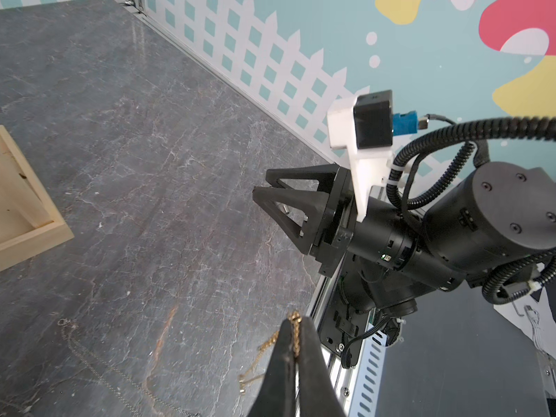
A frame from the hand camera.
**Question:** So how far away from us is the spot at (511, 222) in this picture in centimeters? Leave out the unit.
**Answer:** 13.1

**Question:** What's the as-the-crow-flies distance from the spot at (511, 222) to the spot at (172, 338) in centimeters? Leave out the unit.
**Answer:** 34.0

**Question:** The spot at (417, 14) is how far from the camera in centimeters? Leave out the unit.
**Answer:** 36.7

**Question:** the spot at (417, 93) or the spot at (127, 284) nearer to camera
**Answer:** spot at (127, 284)

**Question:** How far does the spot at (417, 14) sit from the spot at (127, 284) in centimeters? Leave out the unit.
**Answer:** 57.7

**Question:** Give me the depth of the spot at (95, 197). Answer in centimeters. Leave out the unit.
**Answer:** 33.6

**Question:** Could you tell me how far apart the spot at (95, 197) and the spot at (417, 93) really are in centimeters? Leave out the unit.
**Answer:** 57.0

